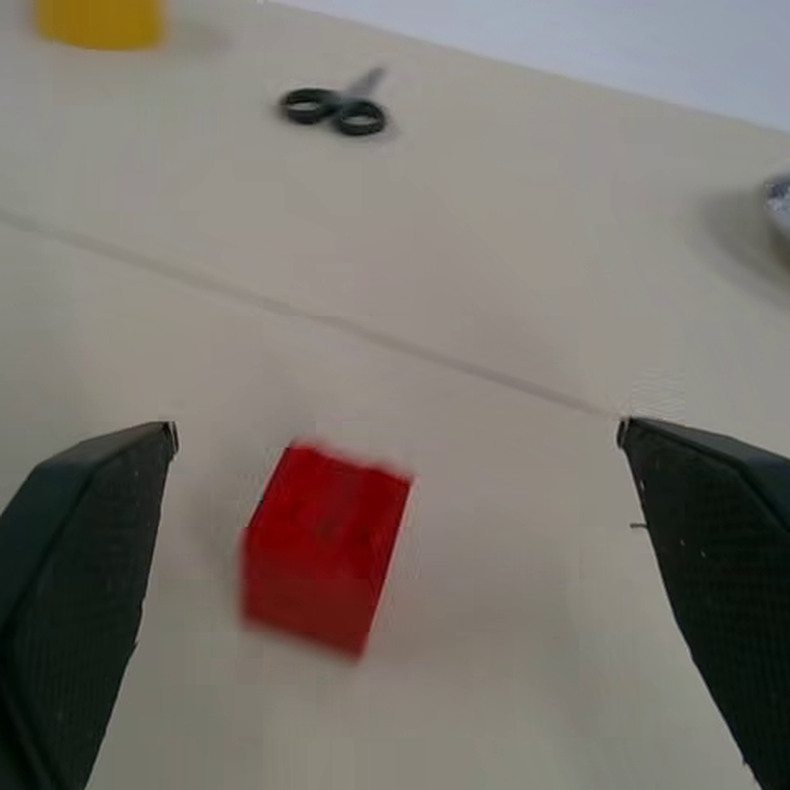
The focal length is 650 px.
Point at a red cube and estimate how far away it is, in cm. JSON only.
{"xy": [323, 545], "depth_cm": 14.1}
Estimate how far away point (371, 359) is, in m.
0.249
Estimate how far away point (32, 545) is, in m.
0.062
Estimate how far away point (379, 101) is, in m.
0.464
